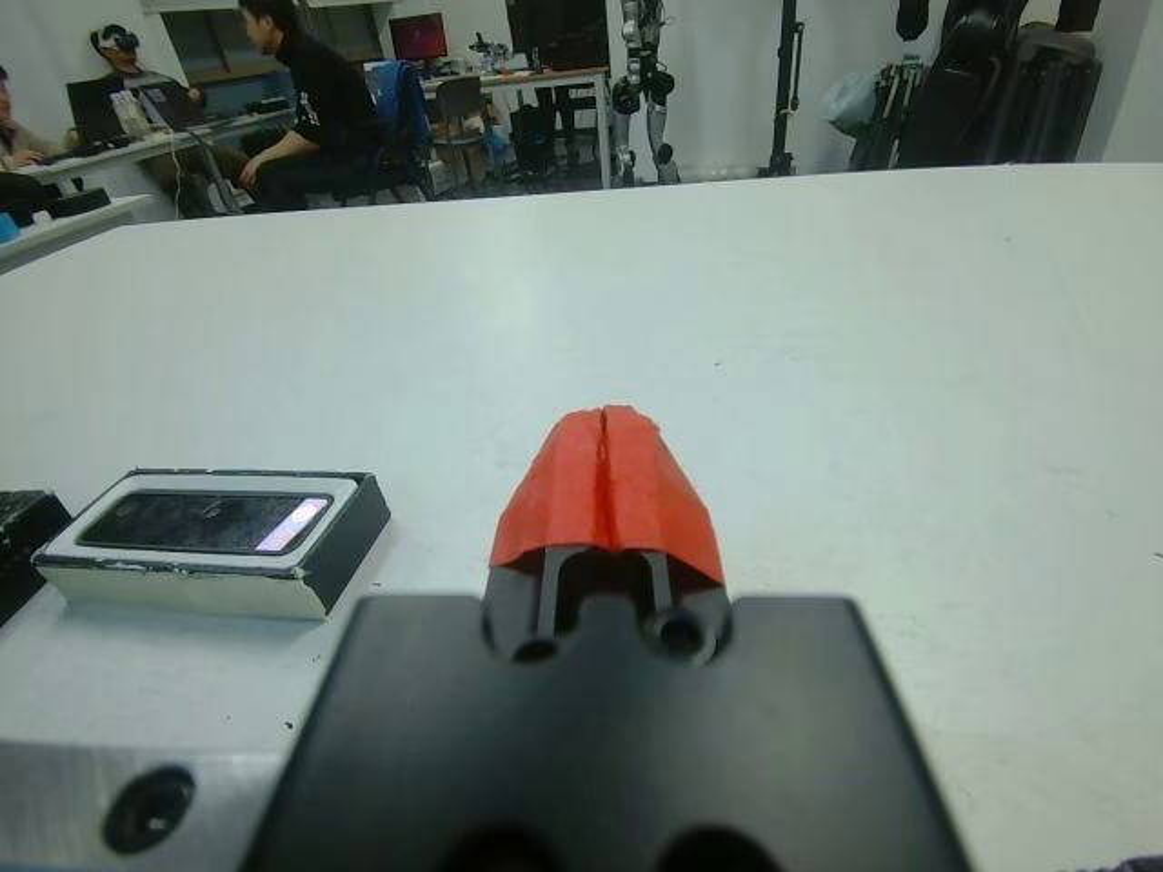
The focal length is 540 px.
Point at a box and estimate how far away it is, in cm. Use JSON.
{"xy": [297, 582], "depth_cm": 16.0}
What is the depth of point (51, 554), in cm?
17.5
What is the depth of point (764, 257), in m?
0.433
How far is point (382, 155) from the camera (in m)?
2.206
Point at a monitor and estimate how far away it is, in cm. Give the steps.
Location: (418, 37)
Edges: (393, 41), (444, 34)
Apparent size = √((444 − 393)² + (41 − 34)²) = 51 px
Actual size ≈ 31.2 cm
Depth = focal length × actual size ÷ apparent size = 540 × 31.2 ÷ 51 = 330.4 cm
